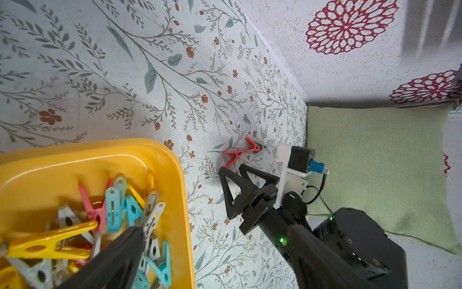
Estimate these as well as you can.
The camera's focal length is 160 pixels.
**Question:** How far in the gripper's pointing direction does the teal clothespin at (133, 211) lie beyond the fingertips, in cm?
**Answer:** I'd say 8.1 cm.

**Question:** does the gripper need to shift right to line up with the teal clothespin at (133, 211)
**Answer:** Nope

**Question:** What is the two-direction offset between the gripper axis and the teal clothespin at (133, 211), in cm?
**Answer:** You'd move 10.5 cm left and 7.2 cm down.

